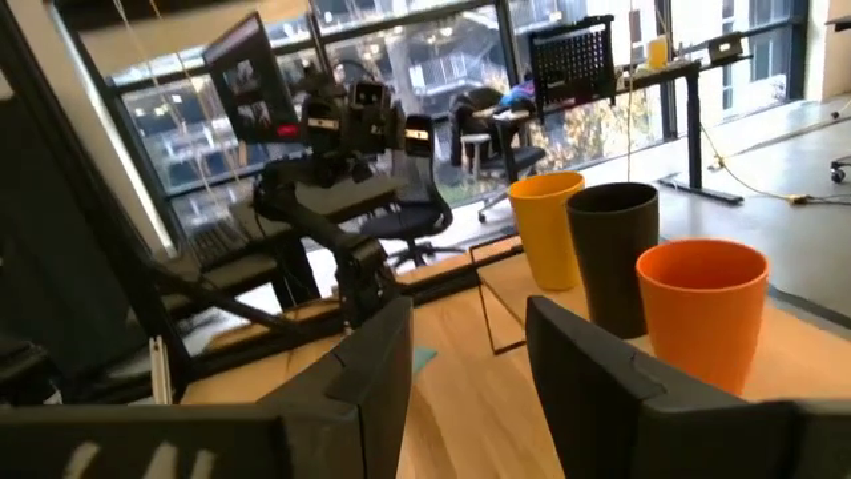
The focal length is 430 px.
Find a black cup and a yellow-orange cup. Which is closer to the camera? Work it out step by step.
Black cup: pixel (616, 250), depth ≈ 36.4 cm
Yellow-orange cup: pixel (548, 238), depth ≈ 46.9 cm
Compare the depths: 36.4 < 46.9
Closer: black cup
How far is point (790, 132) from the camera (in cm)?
381.4
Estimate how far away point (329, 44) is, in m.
3.517
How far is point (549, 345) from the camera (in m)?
0.089
